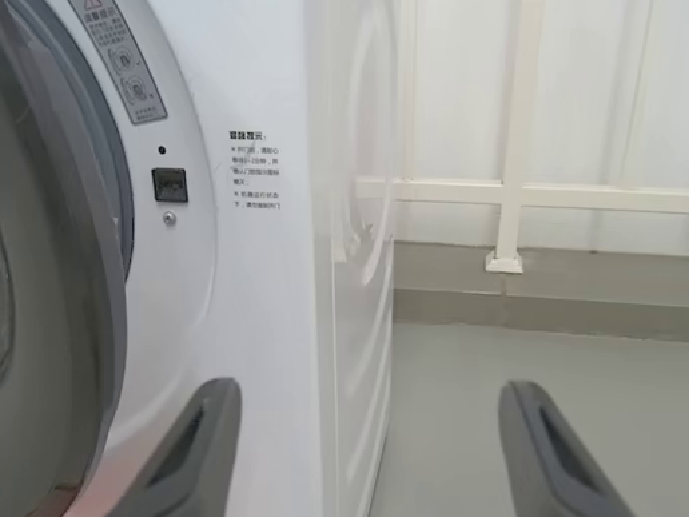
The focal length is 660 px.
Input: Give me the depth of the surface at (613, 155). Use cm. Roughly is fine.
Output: 141 cm
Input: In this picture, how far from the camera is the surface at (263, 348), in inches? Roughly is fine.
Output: 18 in
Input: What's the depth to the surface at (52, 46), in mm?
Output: 426 mm
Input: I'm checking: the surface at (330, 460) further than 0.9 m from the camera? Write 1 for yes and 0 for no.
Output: 0
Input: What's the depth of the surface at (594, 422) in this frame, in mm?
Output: 999 mm
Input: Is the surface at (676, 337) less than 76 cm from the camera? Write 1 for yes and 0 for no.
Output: 0
